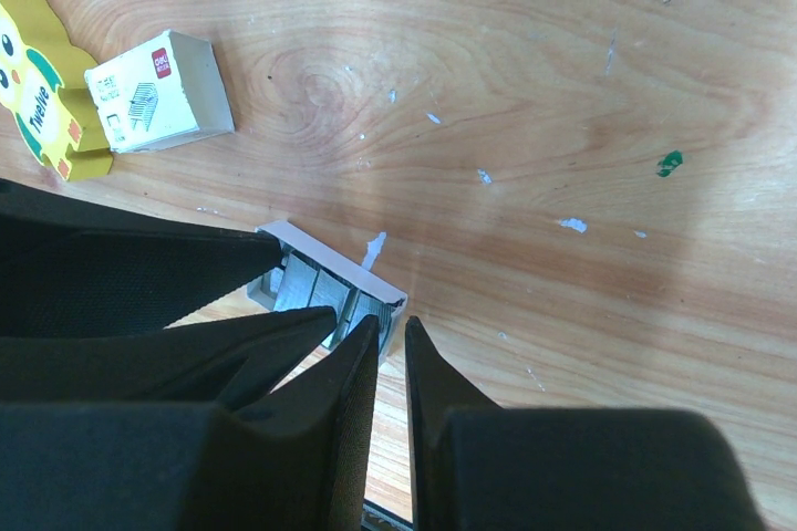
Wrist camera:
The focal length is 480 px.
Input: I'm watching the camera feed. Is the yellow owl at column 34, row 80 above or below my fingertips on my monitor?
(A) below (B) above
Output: (B) above
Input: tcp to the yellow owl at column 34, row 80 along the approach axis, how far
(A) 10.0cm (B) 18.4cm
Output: (A) 10.0cm
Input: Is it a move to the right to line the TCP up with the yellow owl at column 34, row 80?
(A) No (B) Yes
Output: (A) No
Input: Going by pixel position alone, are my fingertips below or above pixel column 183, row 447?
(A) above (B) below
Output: (A) above
